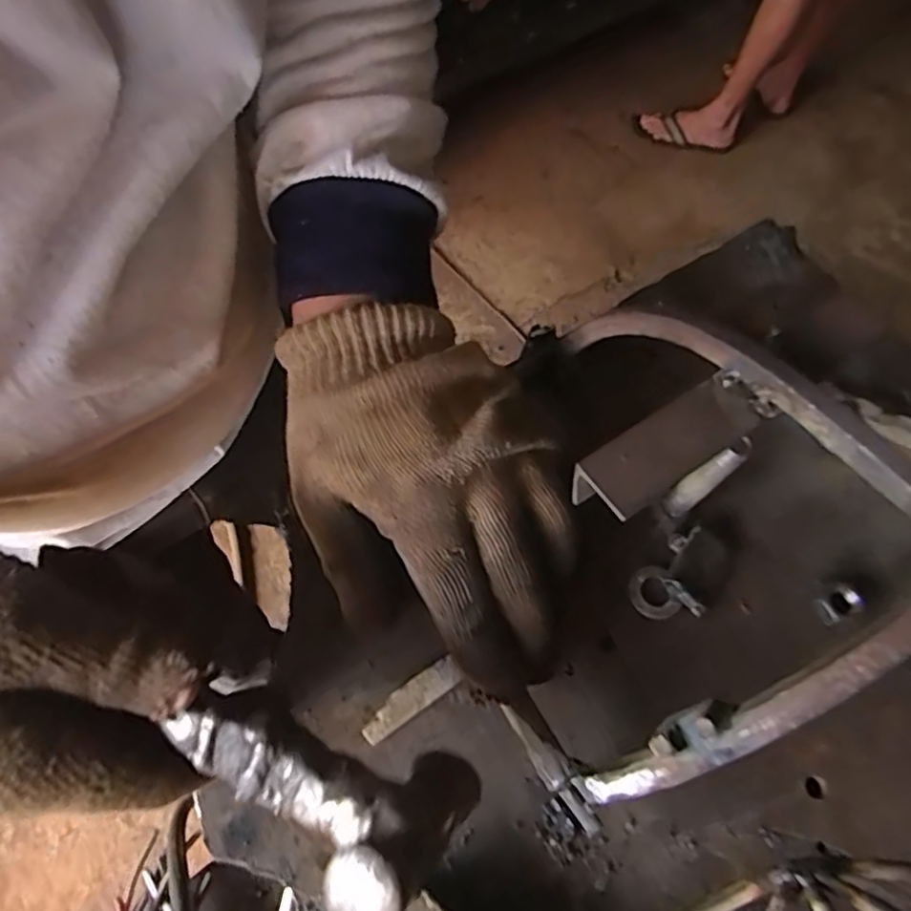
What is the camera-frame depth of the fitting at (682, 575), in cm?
29.4
